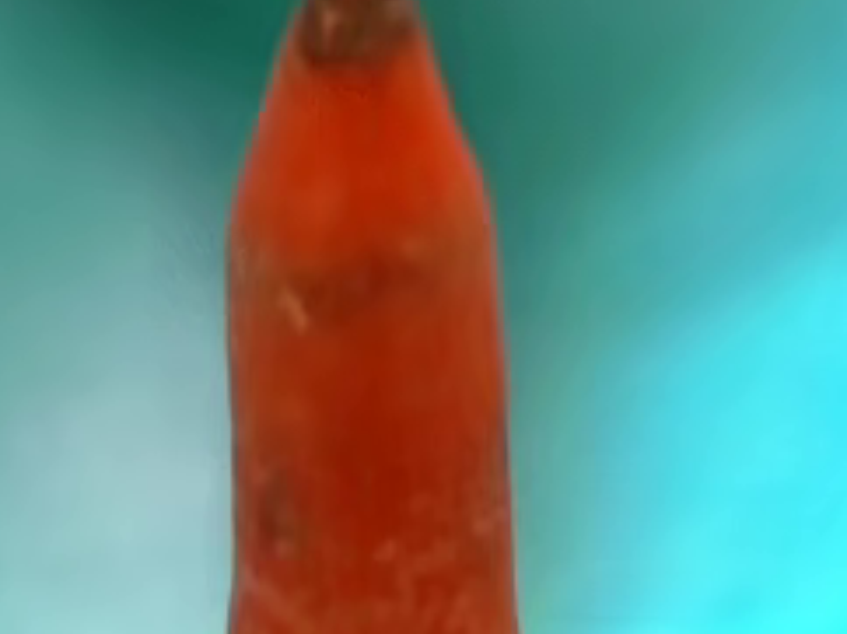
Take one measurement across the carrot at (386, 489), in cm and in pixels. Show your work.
Physical size ~ 1.9 cm
Opposite edges: (237, 491), (506, 489)
Size in the image = sqrt((506 - 237)**2 + (491 - 489)**2) = 269 px
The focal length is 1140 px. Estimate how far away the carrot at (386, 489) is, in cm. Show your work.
Depth = focal length * physical size / size in the image = 1140 * 1.9 / 269 = 8.1 cm
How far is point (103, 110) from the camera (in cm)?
10.5
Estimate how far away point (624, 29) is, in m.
0.103
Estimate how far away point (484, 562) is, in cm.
7.7
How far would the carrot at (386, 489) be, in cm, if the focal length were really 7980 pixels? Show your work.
Depth = focal length * physical size / size in the image = 7980 * 1.9 / 269 = 56.4 cm
